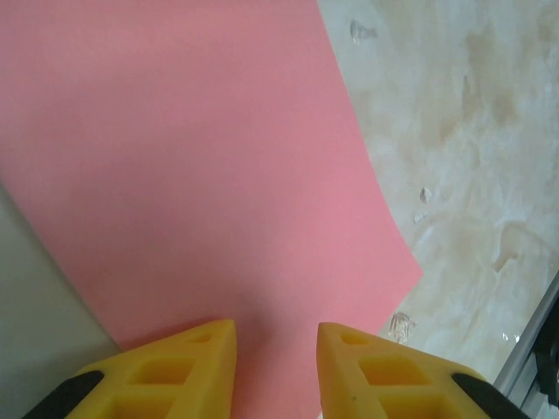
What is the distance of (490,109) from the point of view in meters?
0.174

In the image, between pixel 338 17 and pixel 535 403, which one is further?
pixel 535 403

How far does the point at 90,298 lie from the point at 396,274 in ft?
0.365

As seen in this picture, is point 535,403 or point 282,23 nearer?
point 282,23

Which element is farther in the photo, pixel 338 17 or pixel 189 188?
pixel 338 17

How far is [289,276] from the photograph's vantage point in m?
0.105

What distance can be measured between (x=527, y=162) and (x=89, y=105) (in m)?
0.239

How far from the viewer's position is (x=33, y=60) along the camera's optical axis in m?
0.064

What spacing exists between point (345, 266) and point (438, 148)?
0.073m

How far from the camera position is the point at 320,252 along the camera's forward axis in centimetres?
11.2

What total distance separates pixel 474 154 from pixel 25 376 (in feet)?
0.625

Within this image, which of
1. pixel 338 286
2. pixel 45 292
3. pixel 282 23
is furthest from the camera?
pixel 338 286

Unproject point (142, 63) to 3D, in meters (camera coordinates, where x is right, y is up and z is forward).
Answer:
(-0.029, 0.033, 0.076)

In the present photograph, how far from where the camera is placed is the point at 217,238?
0.294 ft

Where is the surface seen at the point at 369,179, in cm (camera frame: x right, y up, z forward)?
(3.4, 1.2, 12.4)

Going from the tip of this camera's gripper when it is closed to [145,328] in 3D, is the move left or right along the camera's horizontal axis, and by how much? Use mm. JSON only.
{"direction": "left", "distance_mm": 31}

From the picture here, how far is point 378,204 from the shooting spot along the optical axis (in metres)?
0.129

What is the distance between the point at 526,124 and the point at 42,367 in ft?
0.836

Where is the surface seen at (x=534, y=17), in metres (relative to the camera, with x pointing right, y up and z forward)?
(0.148, 0.111, 0.194)

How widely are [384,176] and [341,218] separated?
0.089ft

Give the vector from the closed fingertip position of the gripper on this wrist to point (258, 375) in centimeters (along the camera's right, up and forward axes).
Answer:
(-0.5, -1.4, 0.8)

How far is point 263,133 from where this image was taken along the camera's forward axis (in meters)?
0.096

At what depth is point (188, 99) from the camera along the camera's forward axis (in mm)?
83

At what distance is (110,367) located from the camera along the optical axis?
6.5cm

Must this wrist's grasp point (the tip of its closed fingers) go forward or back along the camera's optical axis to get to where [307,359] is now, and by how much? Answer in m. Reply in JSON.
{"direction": "forward", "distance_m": 0.019}

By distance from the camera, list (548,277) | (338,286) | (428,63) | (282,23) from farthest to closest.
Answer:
(548,277)
(428,63)
(338,286)
(282,23)

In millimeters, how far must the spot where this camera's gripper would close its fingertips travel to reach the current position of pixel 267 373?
18
